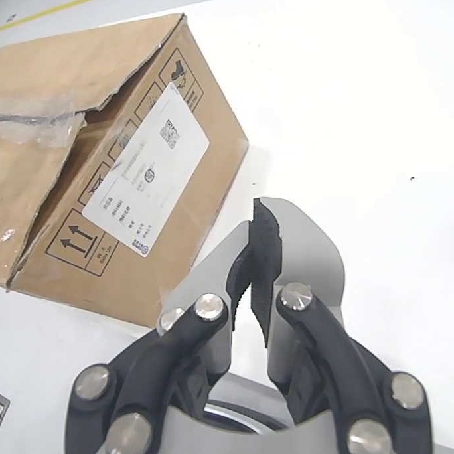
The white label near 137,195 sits 25.4 centimeters from the camera.
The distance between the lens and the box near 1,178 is 23.0 centimeters.
